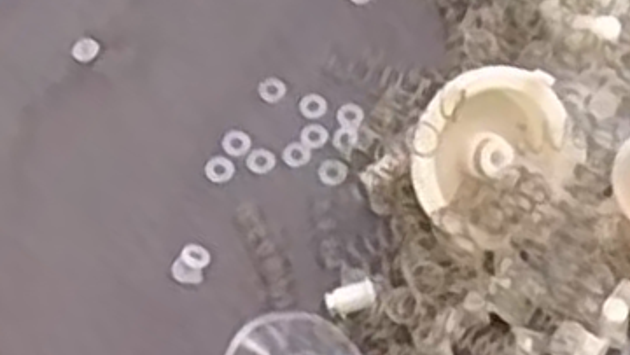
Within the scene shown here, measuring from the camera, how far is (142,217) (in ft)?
1.34

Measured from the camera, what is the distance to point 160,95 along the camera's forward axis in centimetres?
43.4

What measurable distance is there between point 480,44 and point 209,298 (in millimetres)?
117

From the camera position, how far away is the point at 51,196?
0.42 metres

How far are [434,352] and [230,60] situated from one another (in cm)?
13.2

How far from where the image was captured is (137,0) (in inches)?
17.85

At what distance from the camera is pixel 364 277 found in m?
0.39

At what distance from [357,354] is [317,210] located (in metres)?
0.05

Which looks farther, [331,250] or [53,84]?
[53,84]

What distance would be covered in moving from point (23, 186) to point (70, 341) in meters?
0.06

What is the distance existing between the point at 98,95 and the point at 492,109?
14.1 cm

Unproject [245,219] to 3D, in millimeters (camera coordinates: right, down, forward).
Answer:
(-22, 13, 401)

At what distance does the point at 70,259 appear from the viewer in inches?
15.91

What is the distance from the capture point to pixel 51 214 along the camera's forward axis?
1.357ft

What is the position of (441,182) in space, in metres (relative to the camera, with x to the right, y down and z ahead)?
(0.039, 0.002, 0.378)

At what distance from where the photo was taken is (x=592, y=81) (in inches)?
16.17

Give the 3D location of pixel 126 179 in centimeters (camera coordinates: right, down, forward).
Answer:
(-6.2, 0.0, 41.7)

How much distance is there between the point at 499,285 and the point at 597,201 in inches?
1.60

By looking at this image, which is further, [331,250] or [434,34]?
[434,34]

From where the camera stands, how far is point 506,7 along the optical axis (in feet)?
1.34

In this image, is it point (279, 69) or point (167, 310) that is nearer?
point (167, 310)
